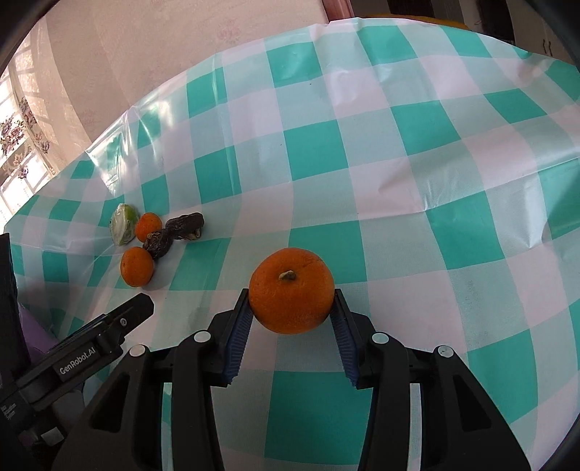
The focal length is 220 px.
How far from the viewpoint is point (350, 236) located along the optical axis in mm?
165

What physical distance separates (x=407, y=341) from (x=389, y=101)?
0.210 metres

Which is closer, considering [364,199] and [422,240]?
[422,240]

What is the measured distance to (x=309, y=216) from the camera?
191mm

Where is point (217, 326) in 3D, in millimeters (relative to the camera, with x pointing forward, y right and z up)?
(87, -32, -37)

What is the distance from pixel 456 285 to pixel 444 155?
10.7 centimetres

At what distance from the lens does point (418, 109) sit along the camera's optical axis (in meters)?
0.164

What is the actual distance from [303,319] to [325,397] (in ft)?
0.164

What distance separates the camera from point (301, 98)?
0.203m

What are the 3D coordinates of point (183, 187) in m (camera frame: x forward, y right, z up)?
(0.253, -0.135, 0.067)

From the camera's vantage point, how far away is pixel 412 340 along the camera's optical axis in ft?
0.340

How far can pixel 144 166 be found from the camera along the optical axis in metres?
0.265

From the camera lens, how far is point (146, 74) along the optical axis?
49.9 centimetres

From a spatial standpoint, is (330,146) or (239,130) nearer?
(330,146)

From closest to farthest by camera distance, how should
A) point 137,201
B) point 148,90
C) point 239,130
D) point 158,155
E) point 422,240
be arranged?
point 422,240 < point 239,130 < point 158,155 < point 137,201 < point 148,90

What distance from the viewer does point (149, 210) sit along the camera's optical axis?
27.7 cm

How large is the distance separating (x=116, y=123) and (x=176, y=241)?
0.292m

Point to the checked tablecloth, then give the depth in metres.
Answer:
(398, 152), 0.176 metres
